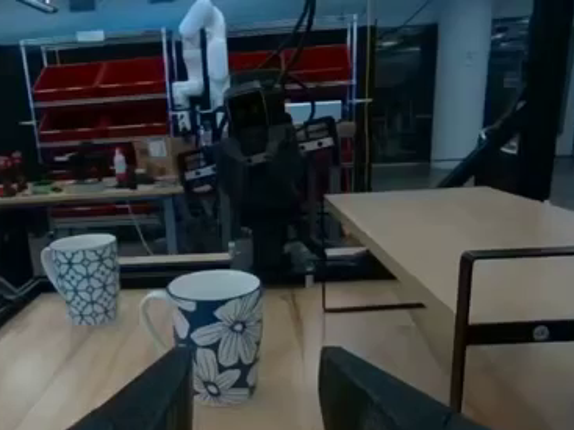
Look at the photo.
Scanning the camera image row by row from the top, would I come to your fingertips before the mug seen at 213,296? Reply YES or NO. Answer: NO.
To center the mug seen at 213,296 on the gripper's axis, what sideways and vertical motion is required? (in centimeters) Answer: To center the mug seen at 213,296 on the tool axis, the gripper moves 1.7 cm left and 10.0 cm down.
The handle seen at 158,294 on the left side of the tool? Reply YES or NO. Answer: YES
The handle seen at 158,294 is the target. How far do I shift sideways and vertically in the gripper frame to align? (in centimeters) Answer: The in-plane displacement from the gripper axis to the handle seen at 158,294 amounts to 6.7 cm left and 10.9 cm down.
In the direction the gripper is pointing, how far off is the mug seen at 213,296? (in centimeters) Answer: The approach-axis offset between the TCP and the mug seen at 213,296 is 30.8 cm.
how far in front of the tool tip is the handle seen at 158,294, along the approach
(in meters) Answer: The remaining forward travel before the fingers are even with the handle seen at 158,294 is 0.335 m.
